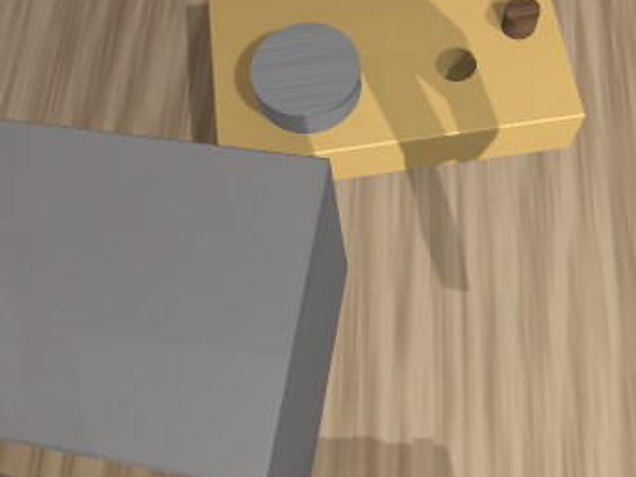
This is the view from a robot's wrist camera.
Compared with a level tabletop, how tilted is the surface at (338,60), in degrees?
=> About 0 degrees.
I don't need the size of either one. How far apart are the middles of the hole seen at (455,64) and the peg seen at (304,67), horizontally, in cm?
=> About 5 centimeters.
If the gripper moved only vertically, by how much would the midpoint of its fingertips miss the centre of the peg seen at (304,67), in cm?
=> About 14 centimeters.
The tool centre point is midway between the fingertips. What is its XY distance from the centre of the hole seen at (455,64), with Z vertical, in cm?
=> About 15 centimeters.
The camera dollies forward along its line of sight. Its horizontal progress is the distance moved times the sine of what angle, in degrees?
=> About 22 degrees.
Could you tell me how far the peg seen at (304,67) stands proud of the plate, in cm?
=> About 1 centimeter.
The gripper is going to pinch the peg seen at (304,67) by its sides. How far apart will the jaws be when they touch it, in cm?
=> About 3 centimeters.
